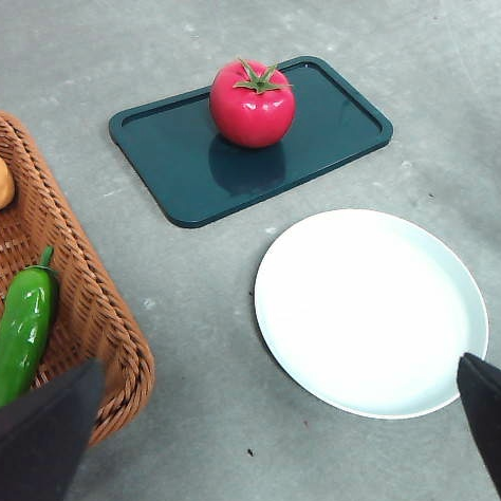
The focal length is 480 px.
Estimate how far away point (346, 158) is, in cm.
48.8
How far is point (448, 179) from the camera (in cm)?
49.6
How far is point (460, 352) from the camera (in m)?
0.374
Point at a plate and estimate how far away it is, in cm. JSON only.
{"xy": [370, 307], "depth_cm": 39.2}
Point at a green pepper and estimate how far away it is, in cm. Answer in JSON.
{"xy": [20, 333], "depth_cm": 31.0}
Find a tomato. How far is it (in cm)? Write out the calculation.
Position in the image: (252, 103)
Opposite edges: (252, 60), (252, 147)
Apparent size = 147 - 60 = 87 px
Physical size ~ 8.2 cm
Depth = focal length * physical size / apparent size = 480 * 8.2 / 87 = 45.2 cm
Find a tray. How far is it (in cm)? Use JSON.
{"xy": [328, 127], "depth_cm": 51.8}
